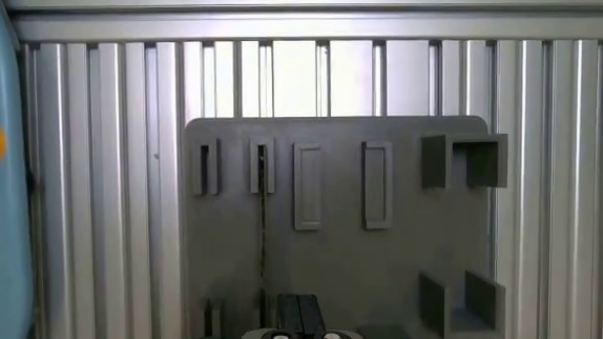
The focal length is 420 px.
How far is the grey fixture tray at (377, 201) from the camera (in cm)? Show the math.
Physical size ≈ 21.1 cm
Opposite edges: (184, 231), (487, 231)
Apparent size = 487 - 184 = 303 px
Depth = focal length · physical size / apparent size = 420 · 21.1 / 303 = 29.2 cm
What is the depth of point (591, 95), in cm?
29.3
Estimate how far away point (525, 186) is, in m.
0.294
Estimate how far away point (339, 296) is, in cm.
28.5
